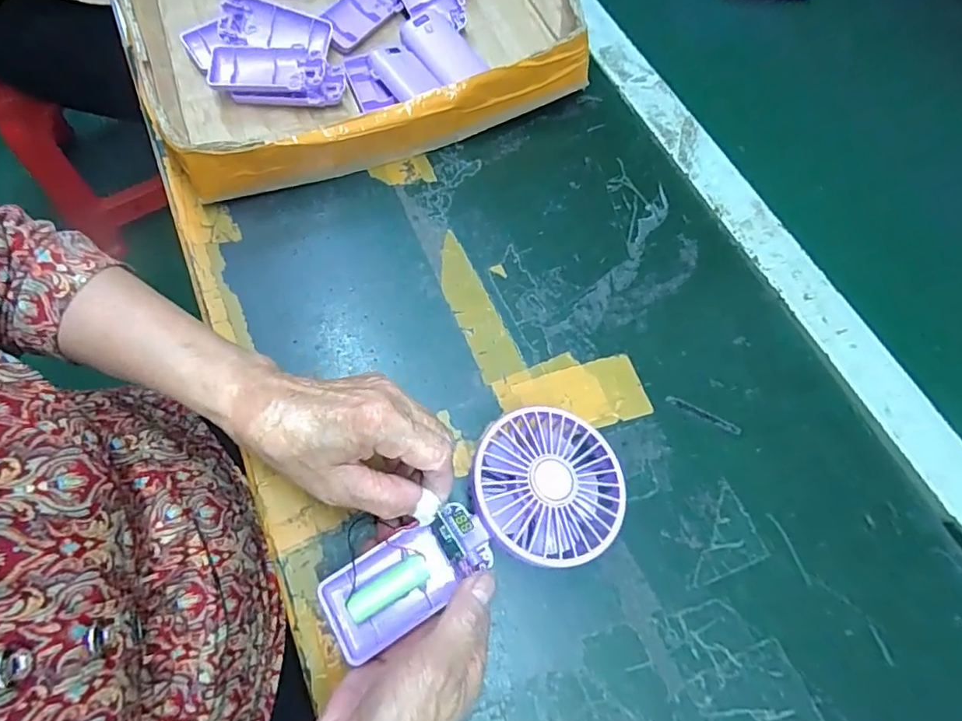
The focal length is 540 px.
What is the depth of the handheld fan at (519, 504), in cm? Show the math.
Opposite edges: (318, 592), (616, 456)
Actual size ≈ 18.5 cm
Apparent size = √((616 - 318)² + (592 - 456)²) = 328 px
Distance = focal length · actual size / apparent size = 540 · 18.5 / 328 = 30.5 cm
